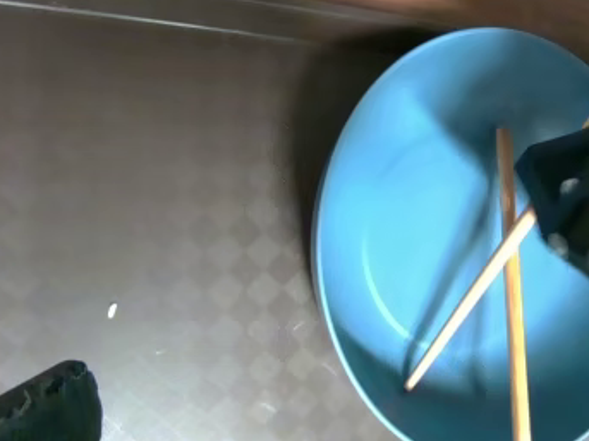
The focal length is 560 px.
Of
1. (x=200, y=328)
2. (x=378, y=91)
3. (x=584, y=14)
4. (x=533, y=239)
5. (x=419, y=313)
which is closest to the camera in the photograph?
(x=378, y=91)

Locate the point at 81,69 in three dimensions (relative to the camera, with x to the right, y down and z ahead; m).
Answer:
(-0.088, -0.063, 0.239)

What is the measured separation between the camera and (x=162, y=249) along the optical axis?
0.248 metres

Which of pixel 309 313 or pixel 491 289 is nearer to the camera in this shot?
pixel 309 313

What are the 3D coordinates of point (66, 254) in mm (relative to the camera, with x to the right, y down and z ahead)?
(-91, 13, 236)

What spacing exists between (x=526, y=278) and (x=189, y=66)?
211 mm

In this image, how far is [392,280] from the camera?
0.280 m

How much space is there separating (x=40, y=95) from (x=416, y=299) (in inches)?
7.69

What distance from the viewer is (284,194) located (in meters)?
0.266

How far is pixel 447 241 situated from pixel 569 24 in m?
0.166

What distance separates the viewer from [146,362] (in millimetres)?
245

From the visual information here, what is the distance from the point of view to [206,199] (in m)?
0.254

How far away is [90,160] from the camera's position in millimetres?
239

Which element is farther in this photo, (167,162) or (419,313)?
(419,313)

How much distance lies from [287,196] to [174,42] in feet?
0.282

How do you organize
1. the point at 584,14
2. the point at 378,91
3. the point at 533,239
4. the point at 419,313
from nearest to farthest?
the point at 378,91
the point at 419,313
the point at 533,239
the point at 584,14

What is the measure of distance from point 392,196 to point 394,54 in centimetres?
7.6

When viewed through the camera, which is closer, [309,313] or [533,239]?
[309,313]

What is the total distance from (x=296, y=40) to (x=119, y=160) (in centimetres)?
10.1

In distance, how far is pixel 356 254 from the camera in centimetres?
27.0

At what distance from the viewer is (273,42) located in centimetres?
26.6

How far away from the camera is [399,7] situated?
0.290 m

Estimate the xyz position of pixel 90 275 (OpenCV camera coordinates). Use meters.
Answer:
(-0.083, 0.022, 0.239)
